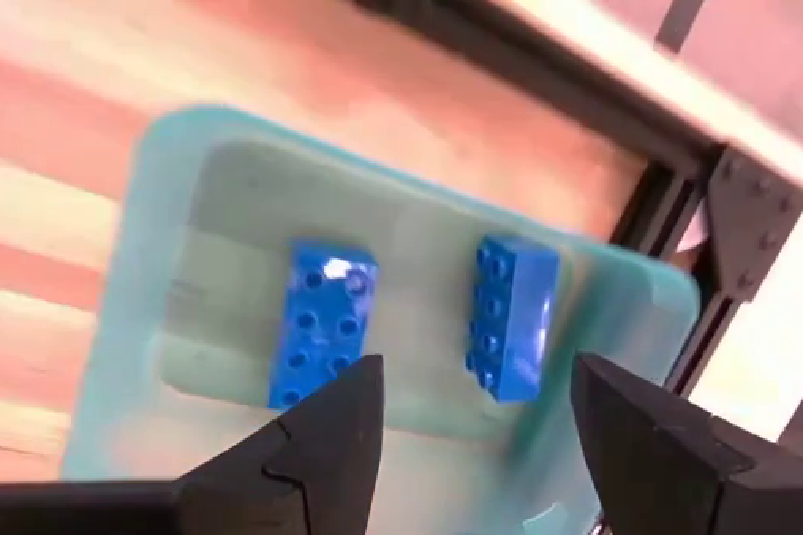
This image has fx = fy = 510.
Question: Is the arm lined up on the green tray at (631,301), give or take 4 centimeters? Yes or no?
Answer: no

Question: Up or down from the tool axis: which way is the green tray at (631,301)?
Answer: down

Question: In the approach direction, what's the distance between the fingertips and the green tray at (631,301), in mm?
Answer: approx. 107 millimeters

